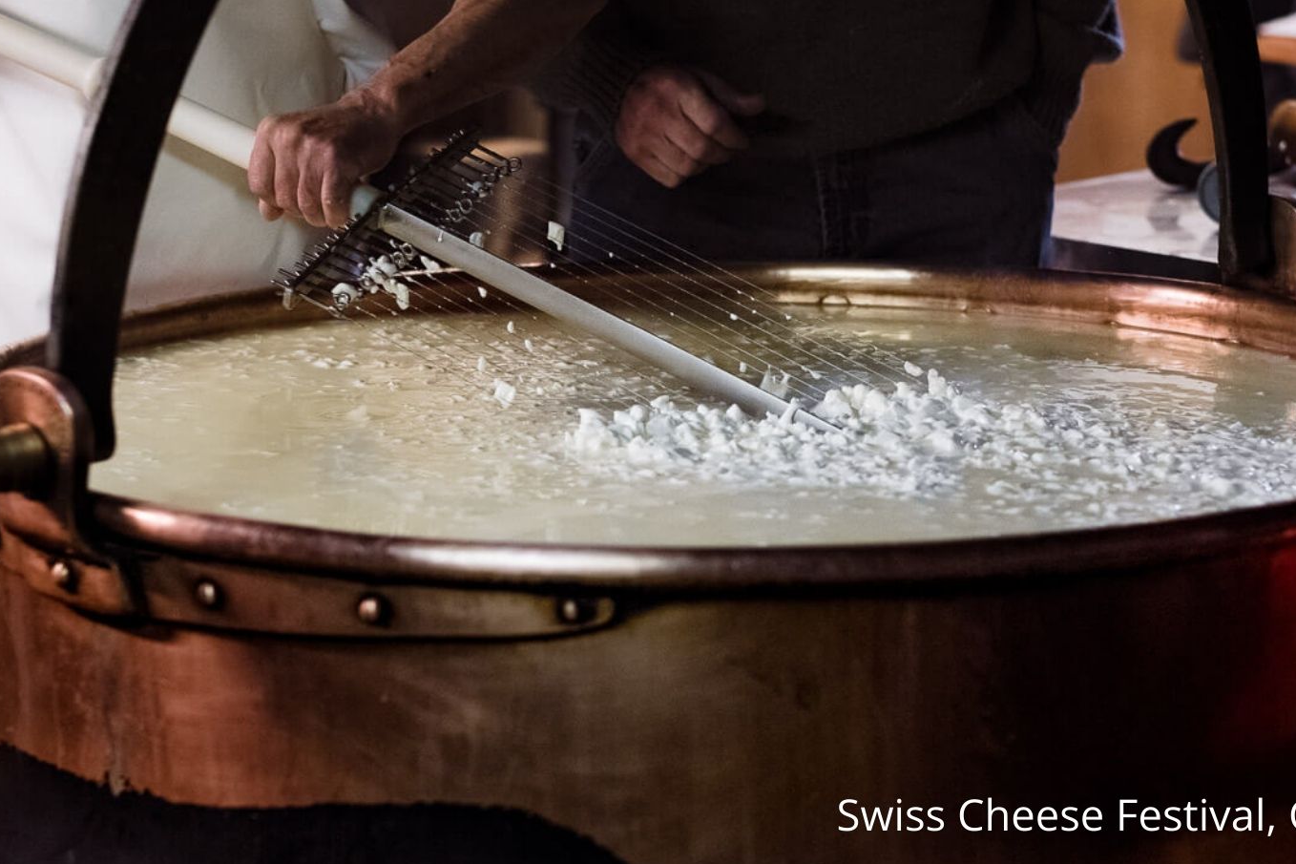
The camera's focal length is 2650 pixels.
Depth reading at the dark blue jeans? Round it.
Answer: Close to 8 feet.
